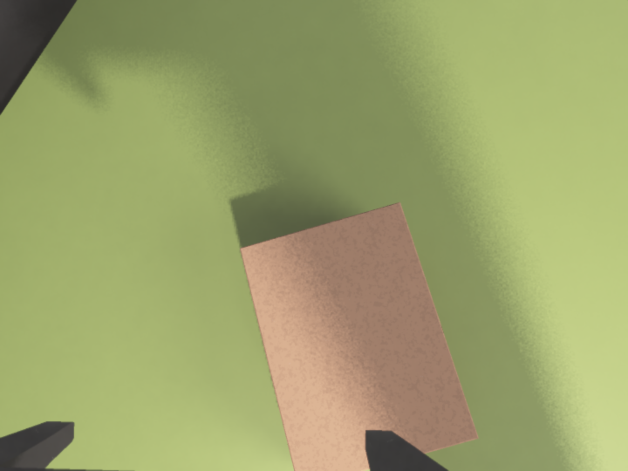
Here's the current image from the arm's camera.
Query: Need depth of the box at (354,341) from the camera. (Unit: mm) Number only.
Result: 383
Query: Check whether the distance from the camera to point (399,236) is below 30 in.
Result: yes
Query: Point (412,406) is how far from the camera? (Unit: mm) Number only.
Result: 369
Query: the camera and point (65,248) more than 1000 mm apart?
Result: no
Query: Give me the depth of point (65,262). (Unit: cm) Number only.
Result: 50.9
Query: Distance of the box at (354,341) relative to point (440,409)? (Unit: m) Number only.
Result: 0.069
